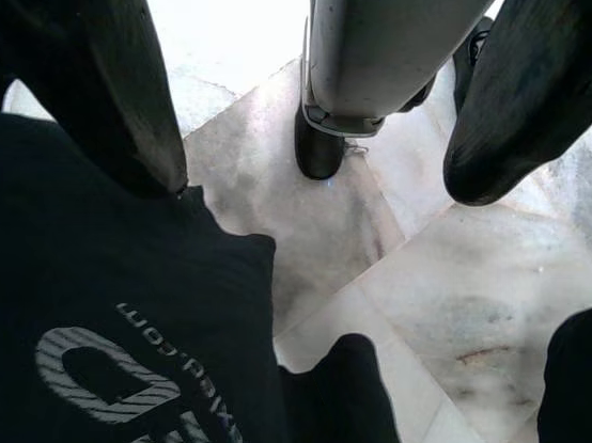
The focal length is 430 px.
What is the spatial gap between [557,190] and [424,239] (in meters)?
0.214

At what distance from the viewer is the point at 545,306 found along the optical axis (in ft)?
2.000

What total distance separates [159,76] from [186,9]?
60.1 cm

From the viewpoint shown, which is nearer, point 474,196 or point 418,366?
point 474,196

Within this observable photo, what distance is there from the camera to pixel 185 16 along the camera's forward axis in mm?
600

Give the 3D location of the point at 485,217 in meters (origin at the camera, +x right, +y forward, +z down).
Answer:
(0.276, 0.611, -0.006)

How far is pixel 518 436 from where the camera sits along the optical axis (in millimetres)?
604

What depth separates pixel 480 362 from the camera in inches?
23.83

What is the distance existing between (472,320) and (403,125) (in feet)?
0.984

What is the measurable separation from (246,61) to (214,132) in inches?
4.37

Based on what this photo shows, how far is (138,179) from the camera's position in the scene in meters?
0.081

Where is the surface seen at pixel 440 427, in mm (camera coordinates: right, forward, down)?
(207, 599, 296)

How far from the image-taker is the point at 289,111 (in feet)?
1.982

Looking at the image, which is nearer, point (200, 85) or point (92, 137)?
point (92, 137)

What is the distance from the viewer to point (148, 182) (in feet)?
0.271

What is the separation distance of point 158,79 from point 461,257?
597mm

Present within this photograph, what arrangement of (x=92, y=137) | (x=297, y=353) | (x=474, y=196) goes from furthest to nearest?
(x=297, y=353)
(x=474, y=196)
(x=92, y=137)

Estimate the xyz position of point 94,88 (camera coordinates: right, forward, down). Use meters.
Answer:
(-0.028, 0.061, -0.019)

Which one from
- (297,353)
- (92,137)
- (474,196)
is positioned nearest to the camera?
(92,137)

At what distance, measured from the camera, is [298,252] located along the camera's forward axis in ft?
1.962

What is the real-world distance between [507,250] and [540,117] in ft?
2.003

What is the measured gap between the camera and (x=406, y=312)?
60.3 centimetres

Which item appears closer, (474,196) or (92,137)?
(92,137)
